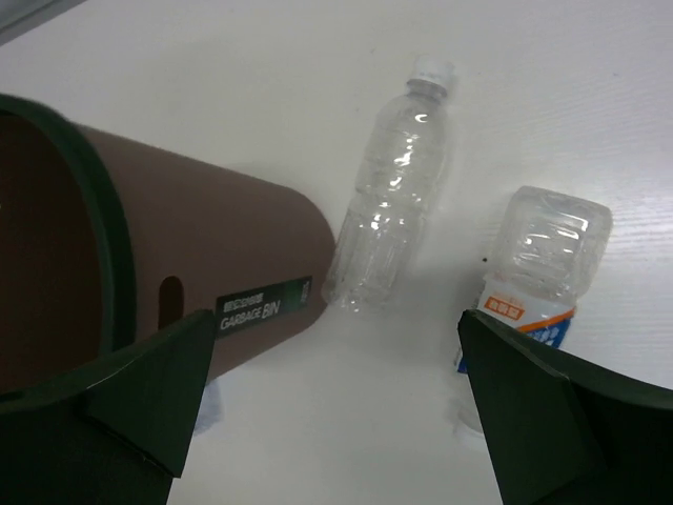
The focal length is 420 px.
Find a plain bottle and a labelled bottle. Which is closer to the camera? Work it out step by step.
Plain bottle: at (394, 205), depth ≈ 33.4 cm
Labelled bottle: at (536, 268), depth ≈ 28.1 cm
Depths: 28.1 < 33.4
Closer: labelled bottle
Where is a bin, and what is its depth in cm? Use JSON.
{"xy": [158, 263], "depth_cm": 19.1}
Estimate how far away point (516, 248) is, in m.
0.29
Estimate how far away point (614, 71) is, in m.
0.29
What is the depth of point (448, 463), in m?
0.36
